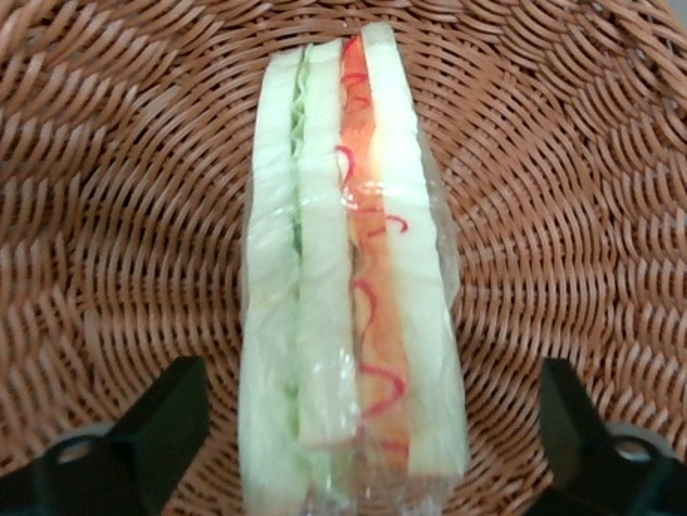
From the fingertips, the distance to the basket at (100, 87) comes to 141 millimeters.
